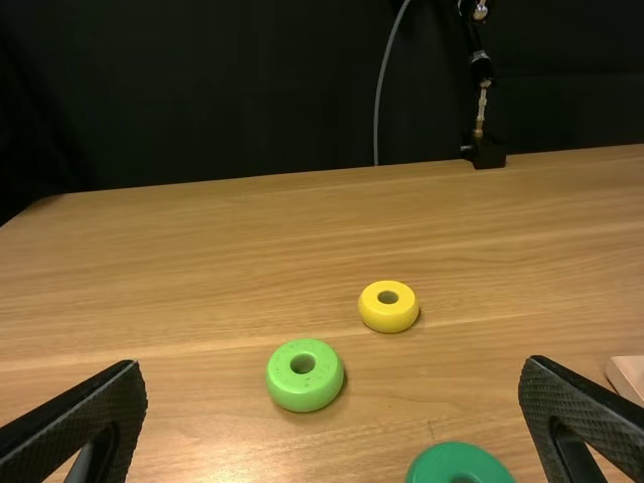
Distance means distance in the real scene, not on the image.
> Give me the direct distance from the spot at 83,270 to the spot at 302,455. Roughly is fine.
32 centimetres.
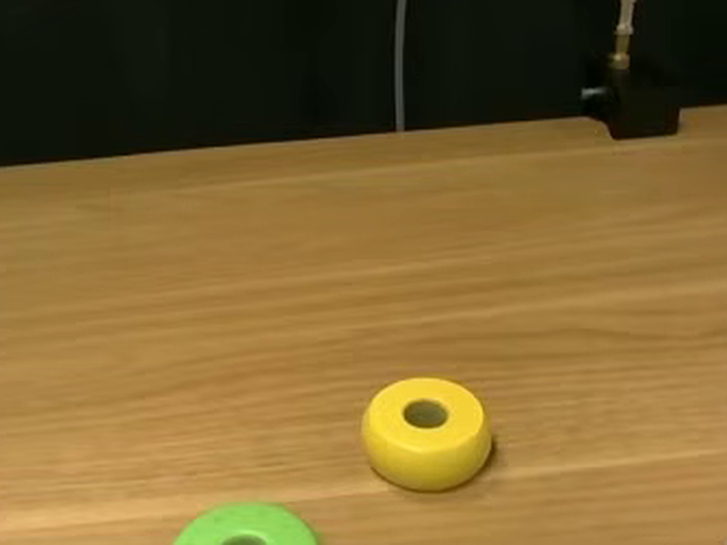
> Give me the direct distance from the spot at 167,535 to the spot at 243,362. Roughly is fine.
10 centimetres.
